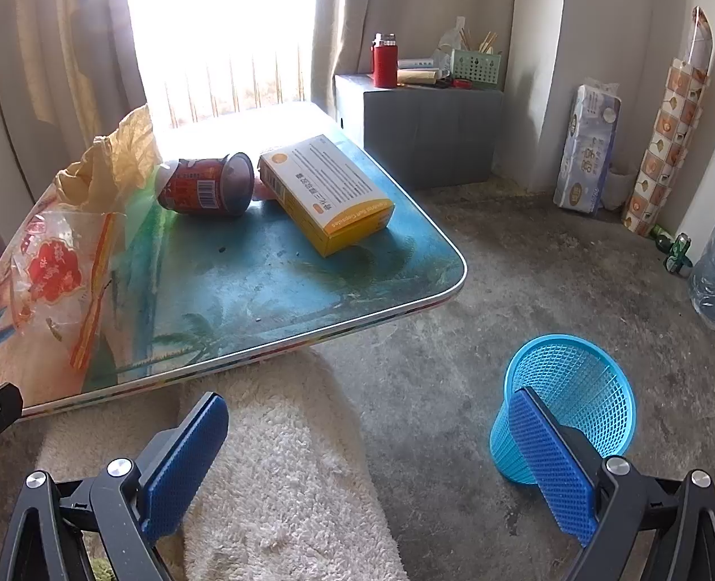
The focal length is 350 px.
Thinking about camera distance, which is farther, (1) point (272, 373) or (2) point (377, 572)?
(1) point (272, 373)

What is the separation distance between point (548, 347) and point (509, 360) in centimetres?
22.2

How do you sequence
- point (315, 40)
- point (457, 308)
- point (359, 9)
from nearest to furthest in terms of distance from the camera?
point (457, 308), point (359, 9), point (315, 40)

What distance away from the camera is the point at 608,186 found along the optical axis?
113.4 cm

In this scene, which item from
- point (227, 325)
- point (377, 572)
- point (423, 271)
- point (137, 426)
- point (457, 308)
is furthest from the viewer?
point (457, 308)

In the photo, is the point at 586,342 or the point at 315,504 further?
the point at 586,342

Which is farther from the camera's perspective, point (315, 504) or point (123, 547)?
point (315, 504)

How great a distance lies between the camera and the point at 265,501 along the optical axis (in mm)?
171

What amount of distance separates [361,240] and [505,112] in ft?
4.412

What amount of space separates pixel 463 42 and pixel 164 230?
49.40 inches

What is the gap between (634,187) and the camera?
1072 millimetres

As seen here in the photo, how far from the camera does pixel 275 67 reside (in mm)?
1159

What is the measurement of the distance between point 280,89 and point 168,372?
136.2 cm

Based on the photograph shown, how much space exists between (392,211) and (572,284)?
35.01 inches

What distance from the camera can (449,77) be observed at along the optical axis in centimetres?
105.3

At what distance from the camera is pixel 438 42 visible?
1096mm

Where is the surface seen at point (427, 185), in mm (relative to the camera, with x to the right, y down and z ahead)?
(267, -400, 1273)

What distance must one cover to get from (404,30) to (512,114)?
55.9cm

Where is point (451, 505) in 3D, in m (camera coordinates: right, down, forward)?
(0.168, 0.388, 0.527)

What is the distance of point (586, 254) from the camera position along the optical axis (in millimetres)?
1025

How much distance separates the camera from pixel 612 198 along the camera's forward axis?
1.166 metres

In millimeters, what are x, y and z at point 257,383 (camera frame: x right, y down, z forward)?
(-68, 63, 225)

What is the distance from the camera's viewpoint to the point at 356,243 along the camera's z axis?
0.985 feet
